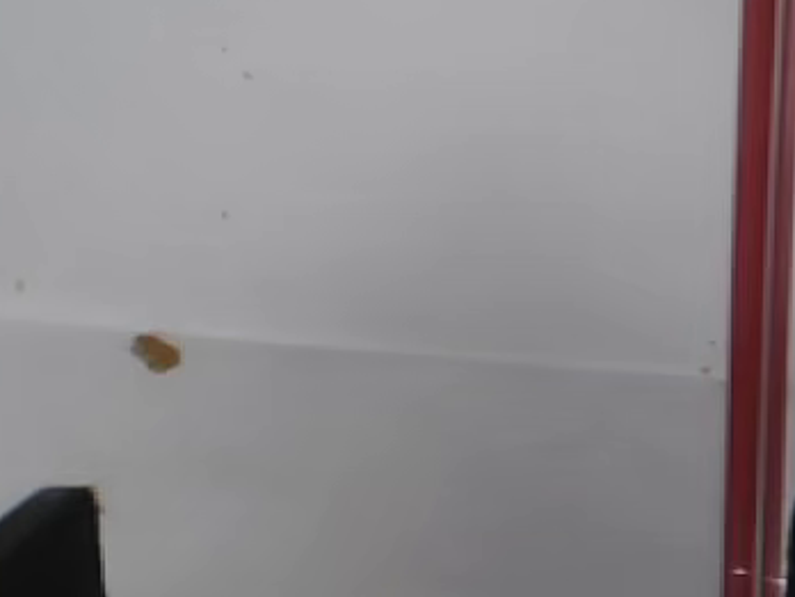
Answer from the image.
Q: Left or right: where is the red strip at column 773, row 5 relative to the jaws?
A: right
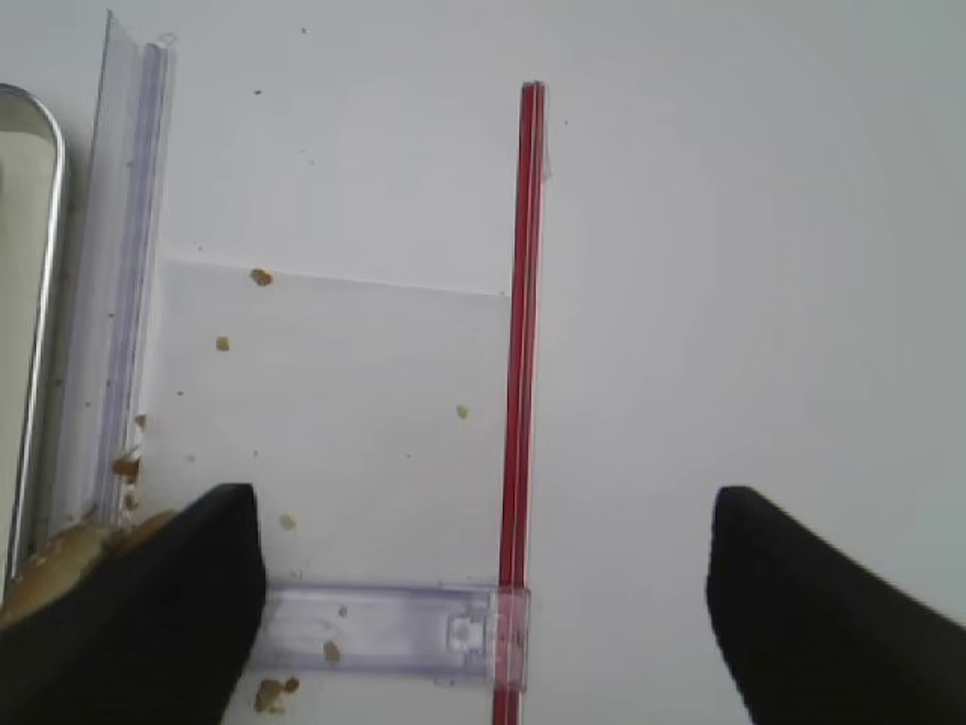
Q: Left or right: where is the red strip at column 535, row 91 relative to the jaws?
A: right
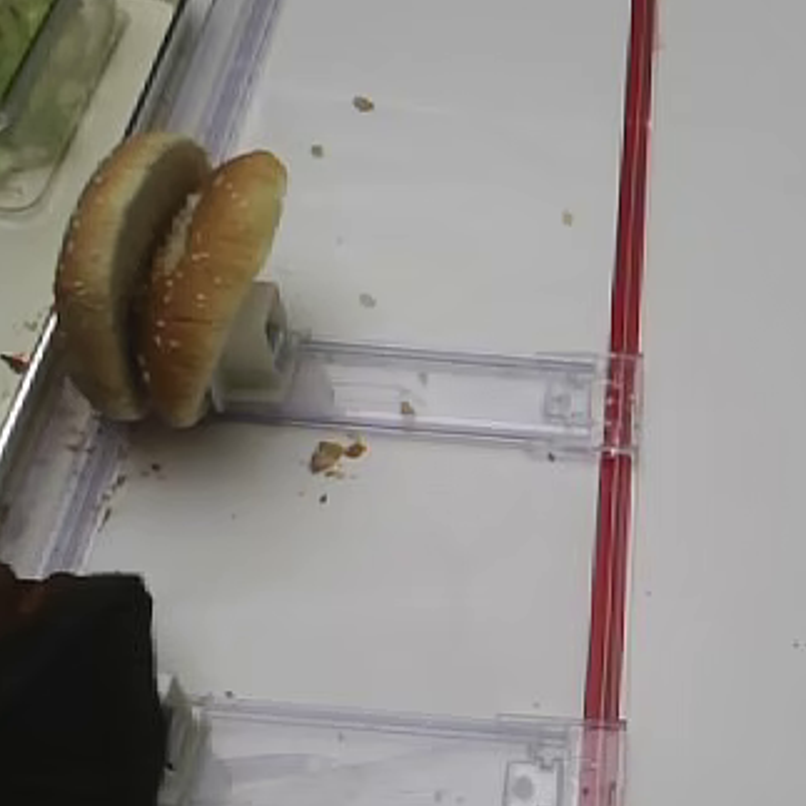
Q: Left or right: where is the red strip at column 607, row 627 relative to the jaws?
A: right
